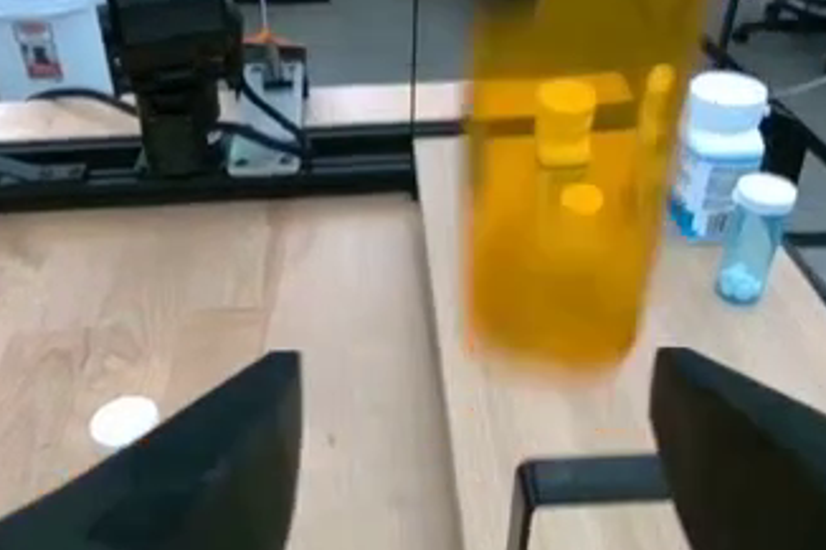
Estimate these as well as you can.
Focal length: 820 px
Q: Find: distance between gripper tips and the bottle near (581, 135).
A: 4.0 centimeters
